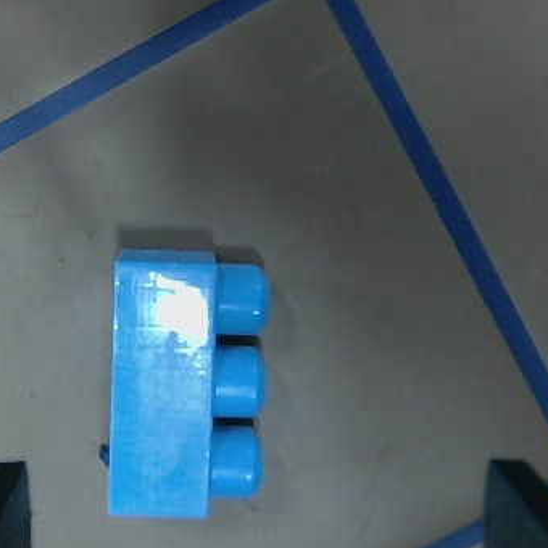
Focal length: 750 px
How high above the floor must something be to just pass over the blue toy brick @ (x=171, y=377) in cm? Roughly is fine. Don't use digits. Three centimetres
